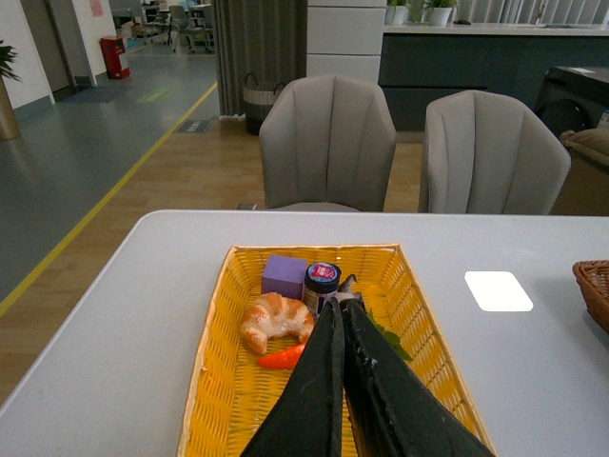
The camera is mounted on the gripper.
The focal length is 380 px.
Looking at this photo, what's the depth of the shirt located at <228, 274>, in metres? not found
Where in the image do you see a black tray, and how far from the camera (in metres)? not in frame
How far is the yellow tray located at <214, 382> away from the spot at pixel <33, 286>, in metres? 1.803
